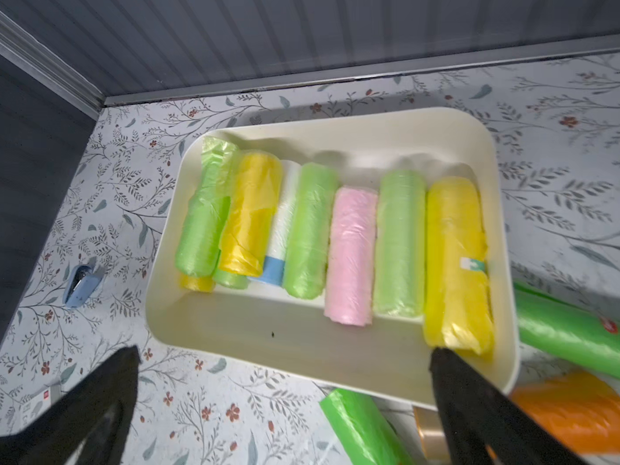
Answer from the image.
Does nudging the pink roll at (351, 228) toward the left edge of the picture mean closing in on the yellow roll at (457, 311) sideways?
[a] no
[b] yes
a
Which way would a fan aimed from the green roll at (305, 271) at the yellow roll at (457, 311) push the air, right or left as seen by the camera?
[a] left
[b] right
b
